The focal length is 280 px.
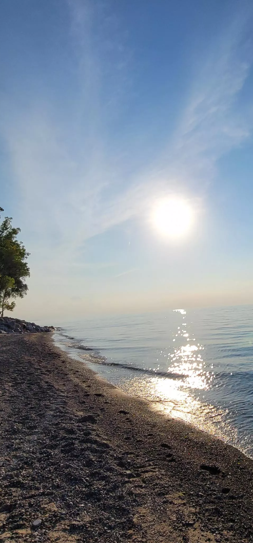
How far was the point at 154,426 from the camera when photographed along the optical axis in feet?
26.3

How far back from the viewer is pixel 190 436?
24.2 feet

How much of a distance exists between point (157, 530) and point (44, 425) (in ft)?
15.3

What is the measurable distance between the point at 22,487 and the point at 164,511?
7.94 ft

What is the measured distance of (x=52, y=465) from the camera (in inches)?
212

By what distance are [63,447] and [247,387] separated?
9080 mm

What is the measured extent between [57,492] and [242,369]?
13295mm

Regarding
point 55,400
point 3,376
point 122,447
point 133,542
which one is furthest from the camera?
point 3,376

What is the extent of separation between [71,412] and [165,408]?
11.8 feet

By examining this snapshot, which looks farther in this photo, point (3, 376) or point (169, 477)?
point (3, 376)

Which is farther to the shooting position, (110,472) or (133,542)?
(110,472)

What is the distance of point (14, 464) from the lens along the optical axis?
538 centimetres

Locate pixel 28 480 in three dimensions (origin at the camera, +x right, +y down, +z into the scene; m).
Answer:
(-1.76, 3.75, 4.84)

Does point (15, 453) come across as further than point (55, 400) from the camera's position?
No

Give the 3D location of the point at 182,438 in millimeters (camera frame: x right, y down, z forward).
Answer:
(1486, 4469, 7194)

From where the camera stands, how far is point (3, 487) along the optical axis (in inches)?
182

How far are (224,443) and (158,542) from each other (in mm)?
4288

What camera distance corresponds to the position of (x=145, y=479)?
506cm

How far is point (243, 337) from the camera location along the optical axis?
28822mm

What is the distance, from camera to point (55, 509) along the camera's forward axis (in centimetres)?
409

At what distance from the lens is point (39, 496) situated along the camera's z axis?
14.5 feet

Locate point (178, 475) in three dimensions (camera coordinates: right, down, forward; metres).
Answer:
(1.01, 4.01, 5.27)

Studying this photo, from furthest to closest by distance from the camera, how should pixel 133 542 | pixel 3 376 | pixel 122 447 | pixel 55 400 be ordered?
pixel 3 376, pixel 55 400, pixel 122 447, pixel 133 542
